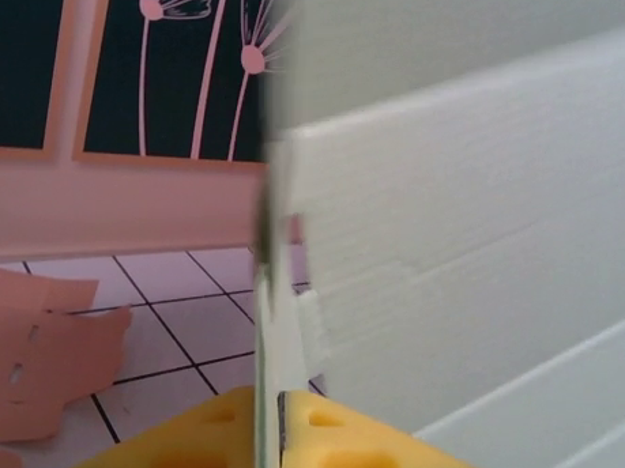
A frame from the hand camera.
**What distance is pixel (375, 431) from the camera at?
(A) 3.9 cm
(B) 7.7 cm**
B

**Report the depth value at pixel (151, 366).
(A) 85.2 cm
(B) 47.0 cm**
B

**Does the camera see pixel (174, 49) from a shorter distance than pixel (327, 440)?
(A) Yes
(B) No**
B

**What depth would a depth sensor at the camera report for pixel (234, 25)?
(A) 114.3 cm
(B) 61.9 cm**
B

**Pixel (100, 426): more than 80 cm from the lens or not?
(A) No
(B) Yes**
A

